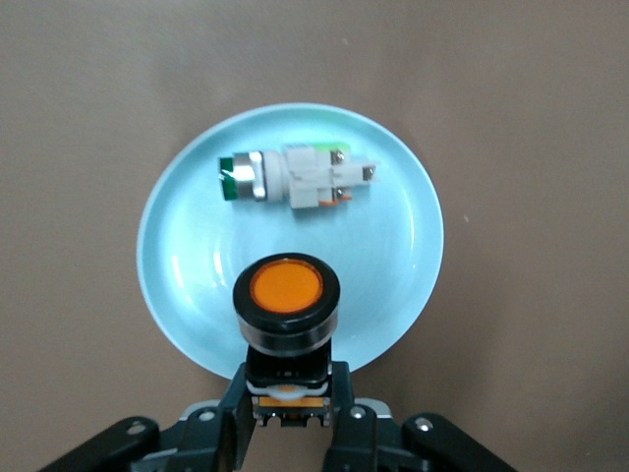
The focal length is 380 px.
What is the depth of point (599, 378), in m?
0.355
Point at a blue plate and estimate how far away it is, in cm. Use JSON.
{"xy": [413, 285], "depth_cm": 26.2}
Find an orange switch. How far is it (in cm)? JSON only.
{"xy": [286, 306], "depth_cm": 12.0}
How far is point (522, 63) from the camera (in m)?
0.232
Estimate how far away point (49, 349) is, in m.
0.238
